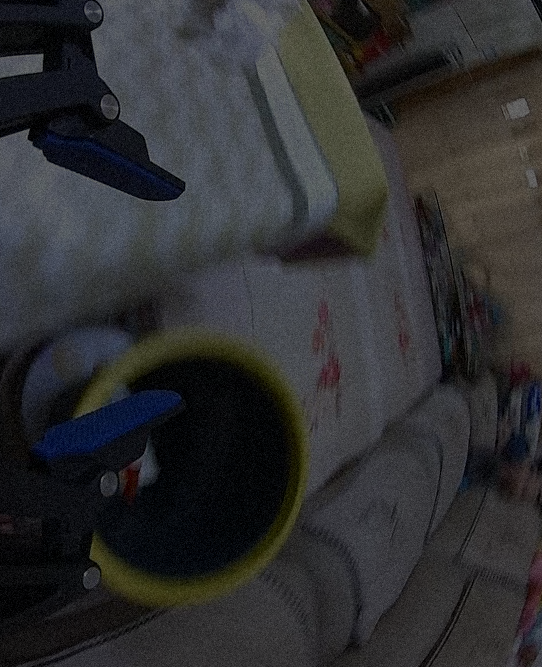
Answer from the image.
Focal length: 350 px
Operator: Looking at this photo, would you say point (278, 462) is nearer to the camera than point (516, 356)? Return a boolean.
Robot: true
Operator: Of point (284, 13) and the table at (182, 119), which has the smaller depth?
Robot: table at (182, 119)
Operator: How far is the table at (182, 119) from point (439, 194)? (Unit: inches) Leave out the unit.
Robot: 112
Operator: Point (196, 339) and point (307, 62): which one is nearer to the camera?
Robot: point (196, 339)
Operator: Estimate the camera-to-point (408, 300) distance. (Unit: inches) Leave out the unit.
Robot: 75
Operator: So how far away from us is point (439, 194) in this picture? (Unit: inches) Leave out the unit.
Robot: 96
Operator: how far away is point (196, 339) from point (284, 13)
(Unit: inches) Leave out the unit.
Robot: 15
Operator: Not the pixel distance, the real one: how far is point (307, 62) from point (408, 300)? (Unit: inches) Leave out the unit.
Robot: 68
